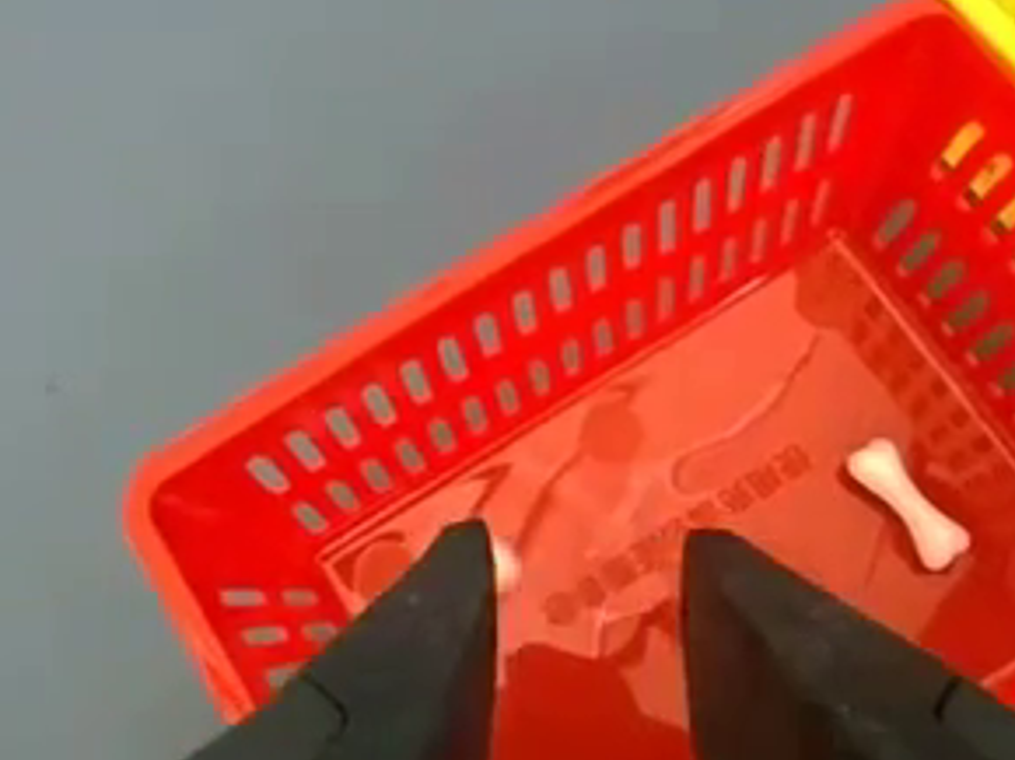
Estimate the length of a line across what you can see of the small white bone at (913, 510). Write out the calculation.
Physical size ≈ 2.5 cm
Endpoints: (862, 449), (954, 559)
Apparent size = √((954 - 862)² + (559 - 449)²) = 143 px
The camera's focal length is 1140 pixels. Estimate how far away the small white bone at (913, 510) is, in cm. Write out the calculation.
Depth = focal length · physical size / apparent size = 1140 · 2.5 / 143 = 19.9 cm
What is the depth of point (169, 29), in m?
0.255
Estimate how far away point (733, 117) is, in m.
0.175
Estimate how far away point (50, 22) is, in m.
0.258
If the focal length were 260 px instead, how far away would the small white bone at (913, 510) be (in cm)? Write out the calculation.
Depth = focal length · physical size / apparent size = 260 · 2.5 / 143 = 4.5 cm
